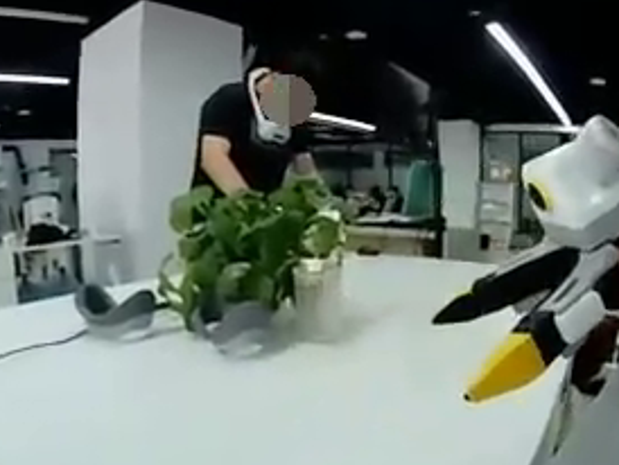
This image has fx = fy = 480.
The leafy green potted plant at (249, 247) further away than the large white oval table at (279, 441)?
A: Yes B: No
Answer: A
Between the large white oval table at (279, 441) and the white square pillar at (147, 136), how far is it?
A: 1.5 meters B: 0.8 meters C: 3.0 meters
Answer: C
Please report the distance between the lens and the spot at pixel (82, 129).
A: 2.3 meters B: 3.6 meters
Answer: B
